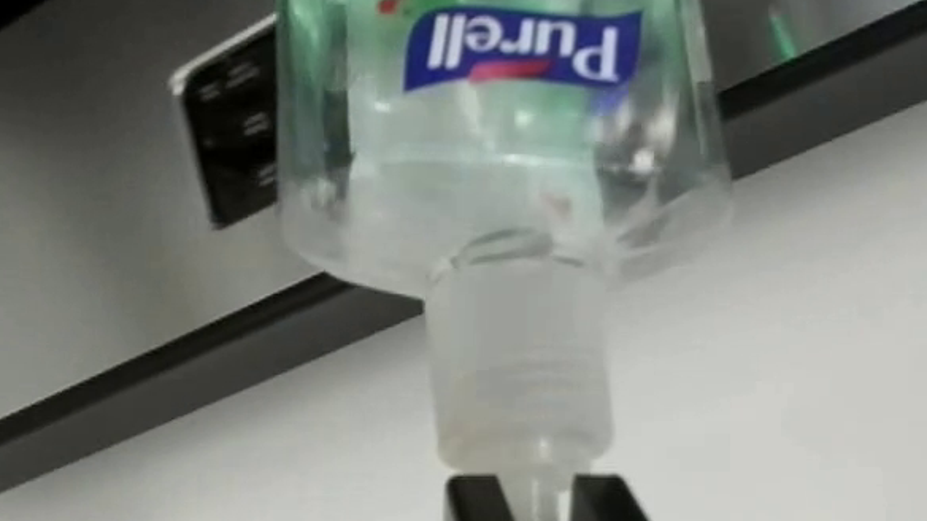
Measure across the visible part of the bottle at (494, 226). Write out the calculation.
Actual size ≈ 7.1 cm
Edges: (283, 226), (715, 226)
Apparent size = 715 − 283 = 432 px
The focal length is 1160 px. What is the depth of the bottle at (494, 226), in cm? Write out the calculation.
Depth = focal length × actual size ÷ apparent size = 1160 × 7.1 ÷ 432 = 19.1 cm
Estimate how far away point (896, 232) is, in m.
0.429
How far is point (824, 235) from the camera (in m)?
0.440
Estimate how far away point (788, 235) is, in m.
0.446
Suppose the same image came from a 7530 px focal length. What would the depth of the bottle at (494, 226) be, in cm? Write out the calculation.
Depth = focal length × actual size ÷ apparent size = 7530 × 7.1 ÷ 432 = 123.8 cm
